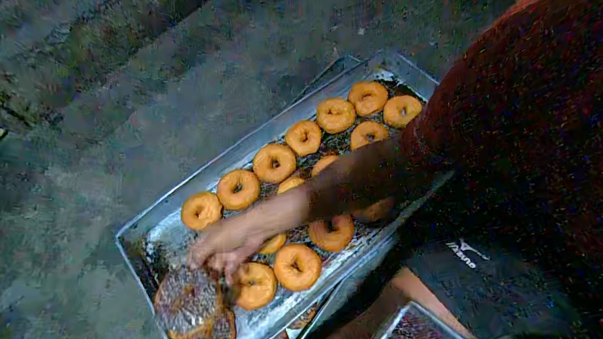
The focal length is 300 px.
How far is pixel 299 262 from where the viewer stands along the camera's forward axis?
0.641 metres

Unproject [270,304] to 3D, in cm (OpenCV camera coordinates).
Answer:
(-6.3, 27.6, 61.5)

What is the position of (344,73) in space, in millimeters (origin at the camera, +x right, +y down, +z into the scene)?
(107, -235, 740)

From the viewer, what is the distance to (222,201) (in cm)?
69.8

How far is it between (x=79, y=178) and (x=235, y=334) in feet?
1.783

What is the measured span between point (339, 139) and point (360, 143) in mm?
56

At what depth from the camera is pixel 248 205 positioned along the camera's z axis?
0.715 m

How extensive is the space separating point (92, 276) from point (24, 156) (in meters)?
0.335

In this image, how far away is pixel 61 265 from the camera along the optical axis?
752mm

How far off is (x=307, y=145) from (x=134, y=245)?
0.464m

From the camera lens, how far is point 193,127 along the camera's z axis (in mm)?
674

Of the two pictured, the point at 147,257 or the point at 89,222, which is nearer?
the point at 147,257

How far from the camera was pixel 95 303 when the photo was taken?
0.765 metres

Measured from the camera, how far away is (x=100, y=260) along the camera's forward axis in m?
0.798

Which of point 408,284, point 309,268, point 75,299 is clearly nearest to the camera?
point 408,284

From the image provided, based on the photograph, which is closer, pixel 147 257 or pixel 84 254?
pixel 147 257

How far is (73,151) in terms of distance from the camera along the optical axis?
2.263 feet

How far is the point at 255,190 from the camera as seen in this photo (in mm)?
720

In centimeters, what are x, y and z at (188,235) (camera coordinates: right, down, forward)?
(-26.1, 15.3, 69.8)

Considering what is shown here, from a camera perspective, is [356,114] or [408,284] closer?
[408,284]

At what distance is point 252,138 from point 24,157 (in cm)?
49.5

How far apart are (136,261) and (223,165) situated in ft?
0.956

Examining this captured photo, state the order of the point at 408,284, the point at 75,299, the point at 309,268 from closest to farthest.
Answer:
the point at 408,284 → the point at 309,268 → the point at 75,299
